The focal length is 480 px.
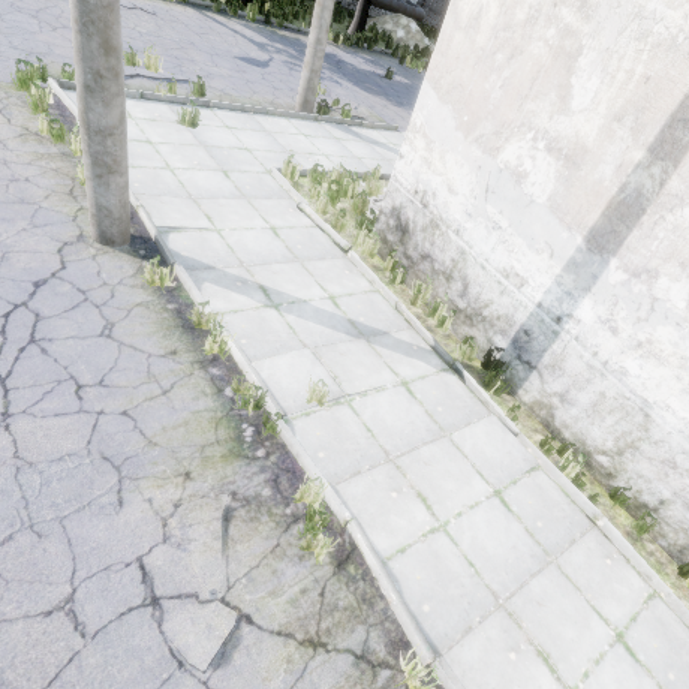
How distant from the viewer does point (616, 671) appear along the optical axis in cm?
433

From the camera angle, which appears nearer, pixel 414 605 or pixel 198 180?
pixel 414 605

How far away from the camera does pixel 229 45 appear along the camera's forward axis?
54.8 feet

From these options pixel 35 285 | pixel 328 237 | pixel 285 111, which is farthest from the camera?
pixel 285 111

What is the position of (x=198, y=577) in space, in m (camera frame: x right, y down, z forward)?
(-1.26, 2.05, 4.13)

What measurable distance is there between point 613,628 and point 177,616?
4.48 m

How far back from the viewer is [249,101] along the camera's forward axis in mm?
13510

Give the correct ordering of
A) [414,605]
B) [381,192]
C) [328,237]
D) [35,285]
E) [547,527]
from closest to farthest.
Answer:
[414,605]
[547,527]
[35,285]
[328,237]
[381,192]

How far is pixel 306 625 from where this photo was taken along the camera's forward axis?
404 cm

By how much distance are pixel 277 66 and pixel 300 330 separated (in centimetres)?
1292

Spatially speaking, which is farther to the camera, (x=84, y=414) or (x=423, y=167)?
(x=423, y=167)

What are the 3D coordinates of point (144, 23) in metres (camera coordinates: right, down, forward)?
(-5.60, -9.07, 15.57)

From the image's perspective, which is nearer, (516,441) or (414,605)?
(414,605)

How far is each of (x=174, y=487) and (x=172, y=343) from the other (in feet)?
6.79

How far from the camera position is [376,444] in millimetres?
5829

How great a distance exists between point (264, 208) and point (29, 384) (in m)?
5.41

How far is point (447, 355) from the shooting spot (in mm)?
7384

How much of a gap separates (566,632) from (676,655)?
55.5 inches

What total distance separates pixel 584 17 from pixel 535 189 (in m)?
1.85

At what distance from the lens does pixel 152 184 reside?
8.93 m

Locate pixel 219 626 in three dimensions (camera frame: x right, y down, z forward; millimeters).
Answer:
(-1015, 2327, 3818)

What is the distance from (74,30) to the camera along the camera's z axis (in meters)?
5.80

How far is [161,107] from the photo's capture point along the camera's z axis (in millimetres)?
11490
